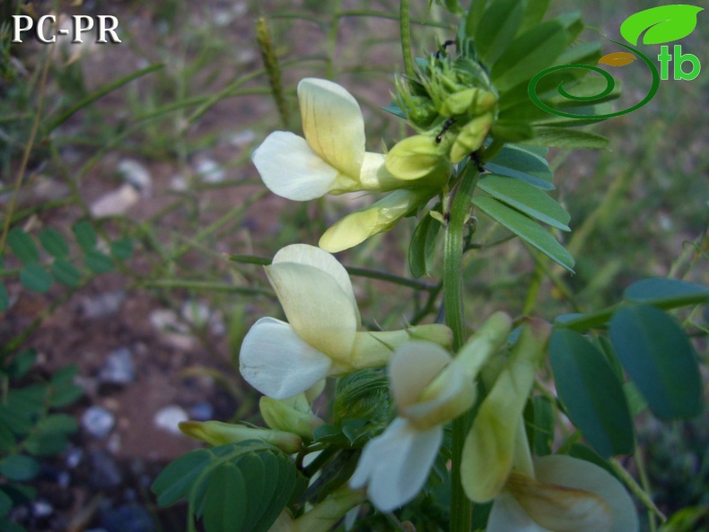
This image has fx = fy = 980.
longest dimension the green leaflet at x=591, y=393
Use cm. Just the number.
1.7

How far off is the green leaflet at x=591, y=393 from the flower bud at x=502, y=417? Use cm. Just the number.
1.3

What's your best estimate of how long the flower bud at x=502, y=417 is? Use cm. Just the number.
2.2

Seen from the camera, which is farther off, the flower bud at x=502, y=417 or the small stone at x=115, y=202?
small stone

